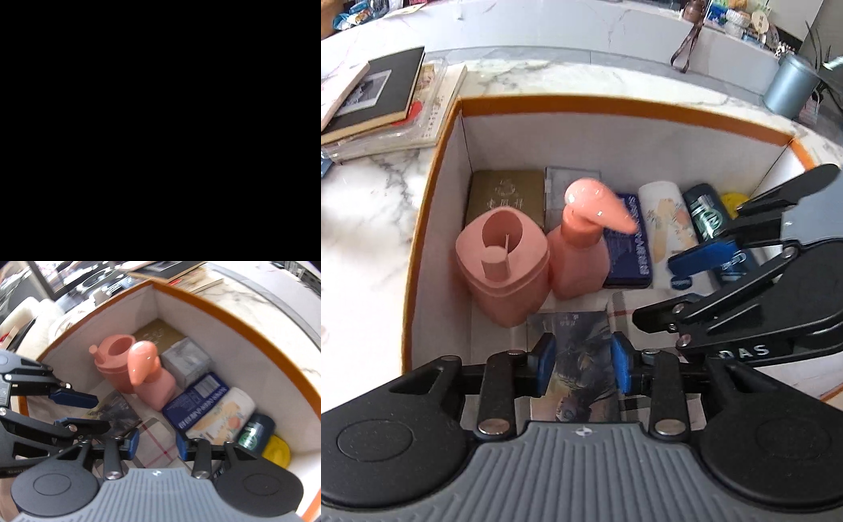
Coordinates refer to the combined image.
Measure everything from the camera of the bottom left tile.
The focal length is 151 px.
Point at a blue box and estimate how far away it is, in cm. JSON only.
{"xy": [194, 401], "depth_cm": 18.5}
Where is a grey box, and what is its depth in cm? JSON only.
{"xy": [186, 363], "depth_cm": 17.4}
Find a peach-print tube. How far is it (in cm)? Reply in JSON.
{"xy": [224, 415], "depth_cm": 16.3}
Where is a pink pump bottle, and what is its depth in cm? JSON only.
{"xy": [152, 385], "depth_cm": 15.4}
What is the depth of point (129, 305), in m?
0.161
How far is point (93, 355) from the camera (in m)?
0.143
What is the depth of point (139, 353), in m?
0.118
